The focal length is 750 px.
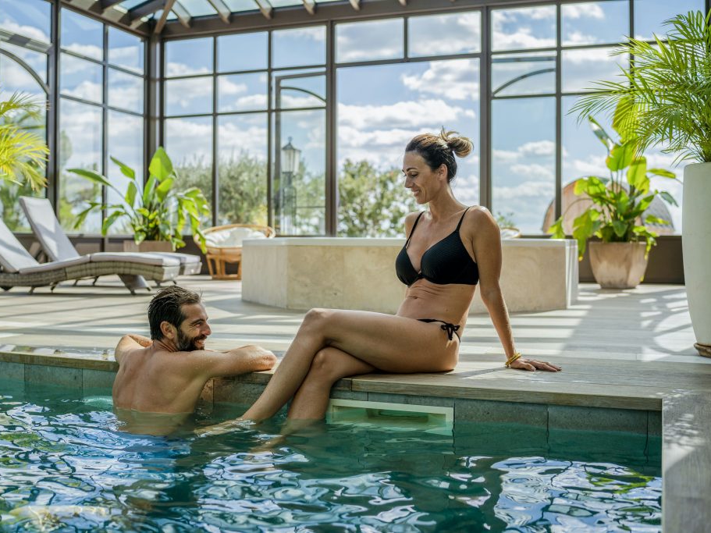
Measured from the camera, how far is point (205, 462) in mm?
2309

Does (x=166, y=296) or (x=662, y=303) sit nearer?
(x=166, y=296)

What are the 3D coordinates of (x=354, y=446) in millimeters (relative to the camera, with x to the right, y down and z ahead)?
(-3, 609, 2518)

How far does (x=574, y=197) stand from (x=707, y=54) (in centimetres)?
795

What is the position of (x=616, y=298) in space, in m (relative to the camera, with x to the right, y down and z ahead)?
(2.68, 0.33, 7.72)

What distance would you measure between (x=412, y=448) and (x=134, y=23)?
39.0 feet

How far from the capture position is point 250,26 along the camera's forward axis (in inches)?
499

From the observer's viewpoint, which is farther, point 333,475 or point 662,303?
point 662,303

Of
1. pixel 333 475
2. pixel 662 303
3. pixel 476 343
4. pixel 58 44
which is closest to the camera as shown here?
pixel 333 475

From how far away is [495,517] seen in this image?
189 cm

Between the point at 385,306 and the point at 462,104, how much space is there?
6481mm

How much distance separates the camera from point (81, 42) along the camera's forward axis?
38.6 feet

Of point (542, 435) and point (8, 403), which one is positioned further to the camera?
point (8, 403)

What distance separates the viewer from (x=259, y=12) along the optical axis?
12631mm

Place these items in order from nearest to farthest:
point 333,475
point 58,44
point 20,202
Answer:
point 333,475 < point 20,202 < point 58,44

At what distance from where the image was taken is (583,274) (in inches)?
435

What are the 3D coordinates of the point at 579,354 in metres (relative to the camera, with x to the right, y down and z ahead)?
(1.07, 0.42, 3.58)

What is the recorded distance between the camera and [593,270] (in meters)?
9.28

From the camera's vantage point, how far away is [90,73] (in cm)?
1197

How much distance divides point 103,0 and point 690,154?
10.6 meters

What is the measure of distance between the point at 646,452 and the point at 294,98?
10925 millimetres

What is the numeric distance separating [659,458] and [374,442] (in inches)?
36.1

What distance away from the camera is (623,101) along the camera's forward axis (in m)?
3.88
